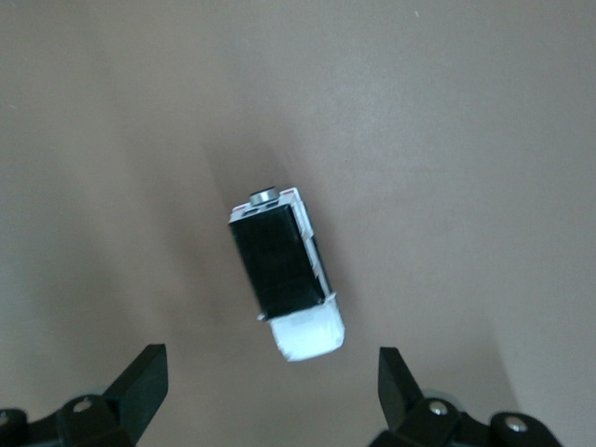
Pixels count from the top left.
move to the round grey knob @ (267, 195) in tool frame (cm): left: 1; up: 7; forward: 9
